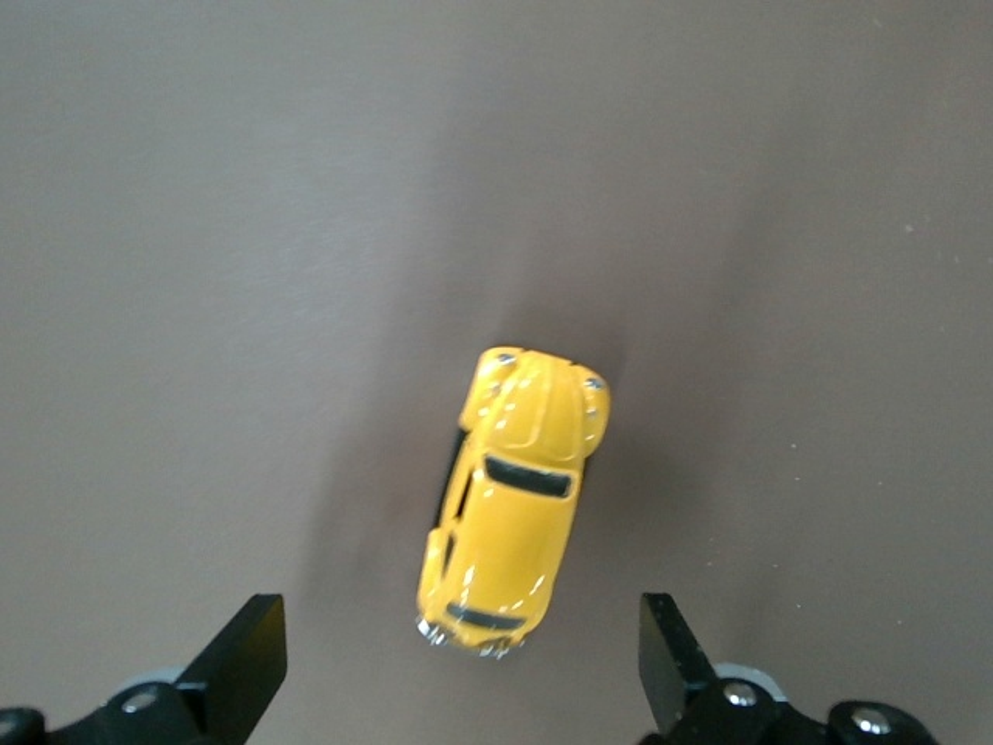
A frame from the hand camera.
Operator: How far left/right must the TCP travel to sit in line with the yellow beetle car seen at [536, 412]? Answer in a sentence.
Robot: It's 21mm to the right.
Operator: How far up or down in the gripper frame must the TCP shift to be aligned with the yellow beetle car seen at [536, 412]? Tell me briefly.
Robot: A correction of 49mm up.
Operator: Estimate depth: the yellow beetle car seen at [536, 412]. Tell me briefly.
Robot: 192mm or so.
